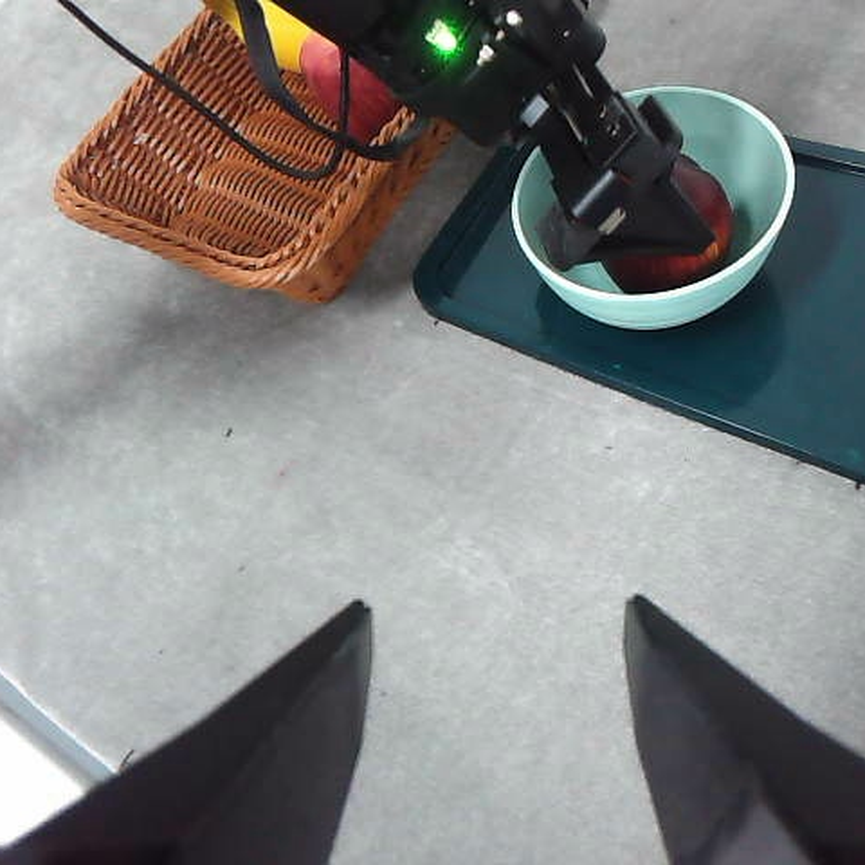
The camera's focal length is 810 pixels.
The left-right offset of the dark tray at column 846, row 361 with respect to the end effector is 0.153 m right.
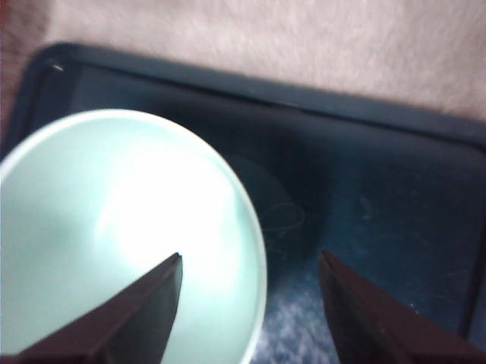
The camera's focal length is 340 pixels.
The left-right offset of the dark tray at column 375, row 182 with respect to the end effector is 0.058 m right.
